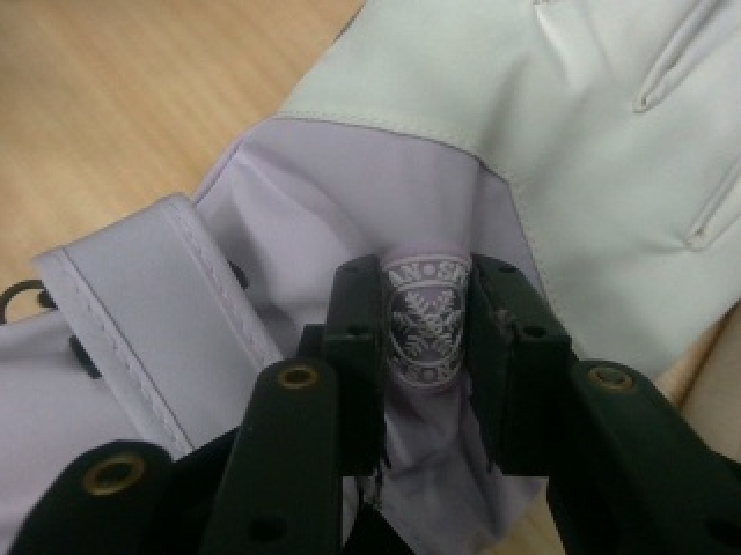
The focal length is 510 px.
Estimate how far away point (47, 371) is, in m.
0.142
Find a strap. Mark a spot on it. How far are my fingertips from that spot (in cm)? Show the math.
Where the fingertips would meet: at (414, 306), depth ≈ 11.2 cm
Strap: at (144, 290), depth ≈ 9.8 cm
Forward = object depth − fingertip depth = 9.8 − 11.2 = -1.4 cm
Right of the fingertips ≈ -5.3 cm
Down from the fingertips ≈ -0.4 cm
Total distance = √(forward² + right² + down²) = √((-1.4)² + (-5.3)² + (-0.4)²) = 5.5 cm
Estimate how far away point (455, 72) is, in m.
0.121
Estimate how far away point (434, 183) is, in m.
0.116
